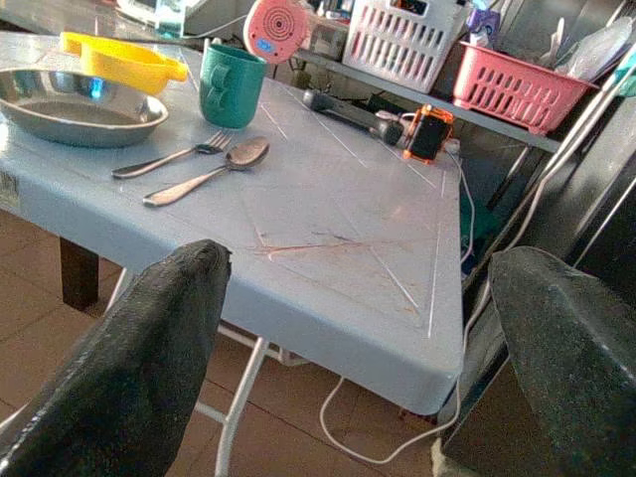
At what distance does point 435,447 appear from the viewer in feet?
3.41

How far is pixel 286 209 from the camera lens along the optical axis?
408 millimetres

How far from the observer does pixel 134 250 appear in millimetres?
312

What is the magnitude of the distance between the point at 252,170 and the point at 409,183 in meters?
0.26

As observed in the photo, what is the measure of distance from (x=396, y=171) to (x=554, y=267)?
581 mm

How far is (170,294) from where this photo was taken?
71 millimetres

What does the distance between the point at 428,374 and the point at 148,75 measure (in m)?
0.47

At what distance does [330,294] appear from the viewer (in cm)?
31.0

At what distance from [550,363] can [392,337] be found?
21.9 centimetres

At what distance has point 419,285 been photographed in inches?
14.40

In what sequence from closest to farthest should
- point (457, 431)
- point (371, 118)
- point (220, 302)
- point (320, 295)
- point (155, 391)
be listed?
1. point (155, 391)
2. point (220, 302)
3. point (320, 295)
4. point (371, 118)
5. point (457, 431)

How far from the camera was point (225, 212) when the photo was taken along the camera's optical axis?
1.196 feet

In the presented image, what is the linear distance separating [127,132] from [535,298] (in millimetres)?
398

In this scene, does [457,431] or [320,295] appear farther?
[457,431]

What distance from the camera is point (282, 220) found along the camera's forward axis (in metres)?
0.39

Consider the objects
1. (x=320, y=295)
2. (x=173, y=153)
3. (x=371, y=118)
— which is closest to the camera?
(x=320, y=295)

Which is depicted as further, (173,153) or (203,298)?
(173,153)

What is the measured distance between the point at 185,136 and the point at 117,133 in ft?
0.35

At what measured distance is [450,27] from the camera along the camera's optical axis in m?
0.85

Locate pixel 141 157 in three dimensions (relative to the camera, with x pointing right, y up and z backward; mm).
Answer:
(-178, 76, -404)

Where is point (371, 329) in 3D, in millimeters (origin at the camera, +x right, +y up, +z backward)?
(37, -69, -290)

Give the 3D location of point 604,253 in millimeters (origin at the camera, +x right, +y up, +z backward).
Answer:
(514, -37, -727)

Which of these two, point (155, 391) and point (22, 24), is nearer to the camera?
point (155, 391)
